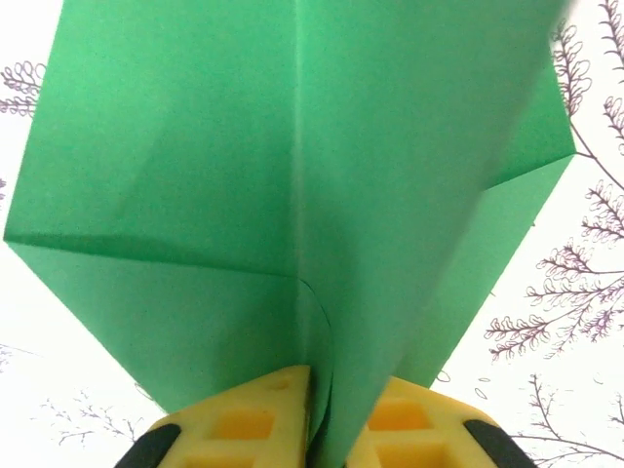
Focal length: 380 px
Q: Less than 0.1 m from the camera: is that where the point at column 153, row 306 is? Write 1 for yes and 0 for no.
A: 1
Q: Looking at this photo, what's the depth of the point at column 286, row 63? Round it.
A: 0.07 m.
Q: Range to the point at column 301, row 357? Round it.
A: 0.09 m.
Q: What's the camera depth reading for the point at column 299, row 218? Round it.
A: 0.08 m.
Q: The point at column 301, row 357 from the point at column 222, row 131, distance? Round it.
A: 0.05 m.
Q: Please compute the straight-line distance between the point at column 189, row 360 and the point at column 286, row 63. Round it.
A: 0.07 m.
